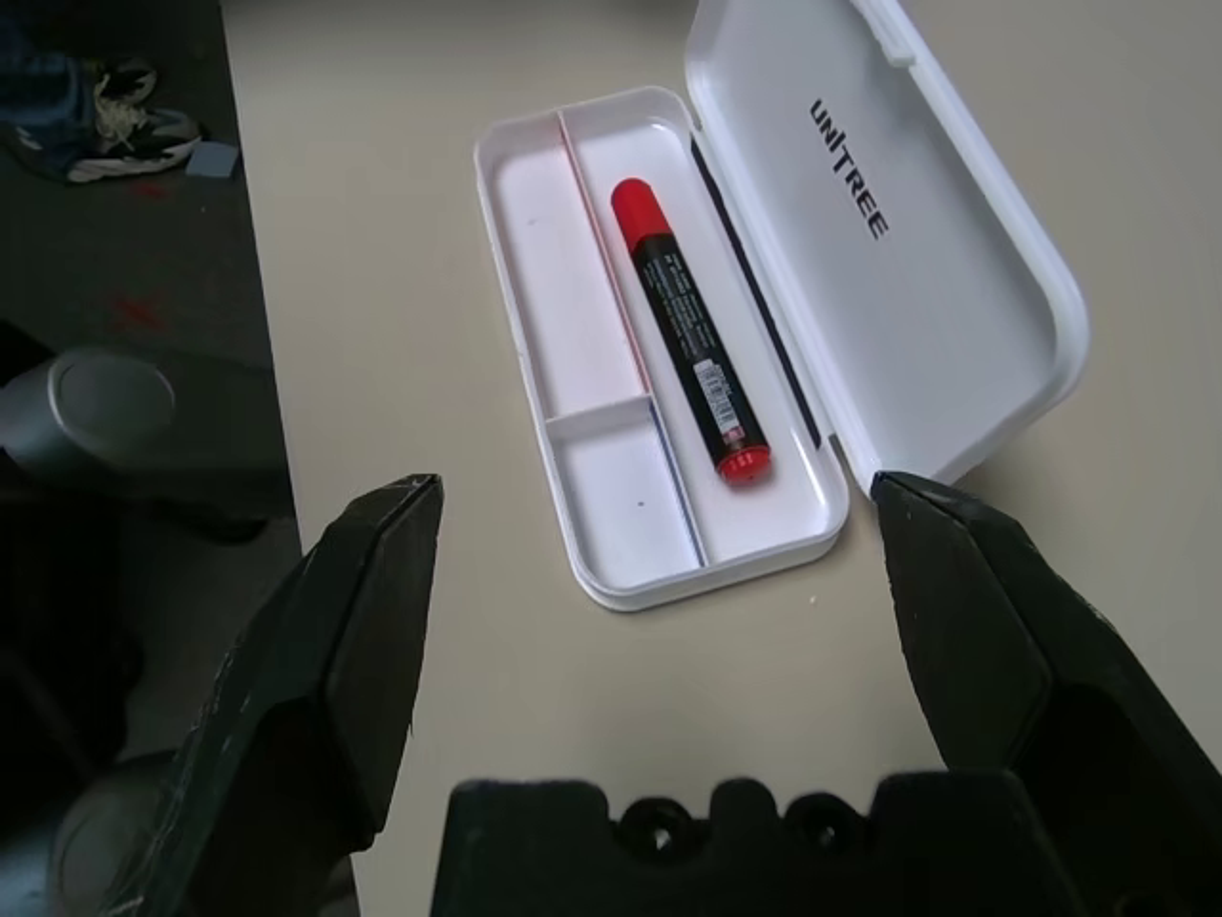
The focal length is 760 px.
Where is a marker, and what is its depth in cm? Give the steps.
Location: (736, 444)
Endpoints: (664, 341), (711, 319)
Apparent size = √((711 − 664)² + (341 − 319)²) = 52 px
Actual size ≈ 1.7 cm
Distance = focal length × actual size ÷ apparent size = 760 × 1.7 ÷ 52 = 24.8 cm
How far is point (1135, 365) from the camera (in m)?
0.25
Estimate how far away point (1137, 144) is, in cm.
28.5
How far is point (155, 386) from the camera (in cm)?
42.5
